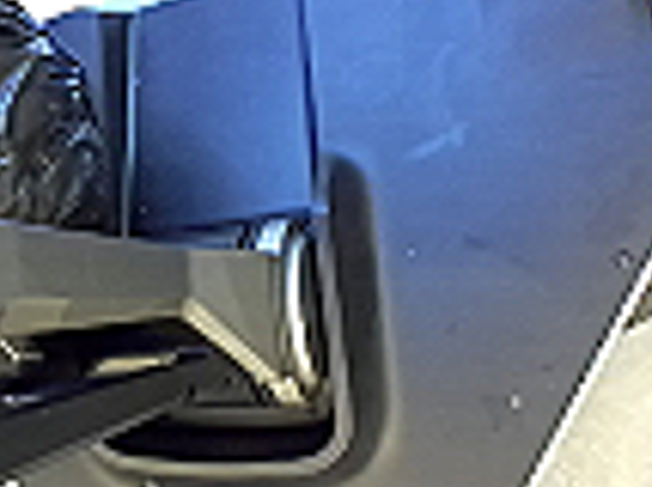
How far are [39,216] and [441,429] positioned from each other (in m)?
0.28

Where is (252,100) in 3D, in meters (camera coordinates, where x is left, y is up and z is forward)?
(0.063, 0.123, 0.470)

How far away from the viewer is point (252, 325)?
0.31 meters

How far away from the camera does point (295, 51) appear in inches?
18.08

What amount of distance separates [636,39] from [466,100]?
0.11 m

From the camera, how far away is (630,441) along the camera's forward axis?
0.62m

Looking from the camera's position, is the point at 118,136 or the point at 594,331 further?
the point at 118,136

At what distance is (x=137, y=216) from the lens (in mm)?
484

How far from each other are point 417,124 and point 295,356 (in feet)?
0.61

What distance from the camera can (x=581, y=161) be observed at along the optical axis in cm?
38.6

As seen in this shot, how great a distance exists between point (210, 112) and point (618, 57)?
30.4cm

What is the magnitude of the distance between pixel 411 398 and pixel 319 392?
60mm

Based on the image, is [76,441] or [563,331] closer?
[76,441]

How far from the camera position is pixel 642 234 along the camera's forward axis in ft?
1.22

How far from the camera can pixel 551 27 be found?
40.0cm

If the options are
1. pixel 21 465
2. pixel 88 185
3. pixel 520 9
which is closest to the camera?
pixel 21 465

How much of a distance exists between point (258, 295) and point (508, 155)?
7.87 inches

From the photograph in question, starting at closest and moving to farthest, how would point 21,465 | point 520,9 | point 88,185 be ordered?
point 21,465 → point 88,185 → point 520,9

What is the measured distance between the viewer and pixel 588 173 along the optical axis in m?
0.38

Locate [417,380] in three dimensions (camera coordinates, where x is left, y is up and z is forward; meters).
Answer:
(-0.059, -0.091, 0.374)

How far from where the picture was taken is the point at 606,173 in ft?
1.25

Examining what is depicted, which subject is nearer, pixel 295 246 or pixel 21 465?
pixel 21 465

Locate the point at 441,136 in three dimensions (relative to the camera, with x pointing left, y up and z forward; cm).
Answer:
(-7.9, 7.5, 40.3)
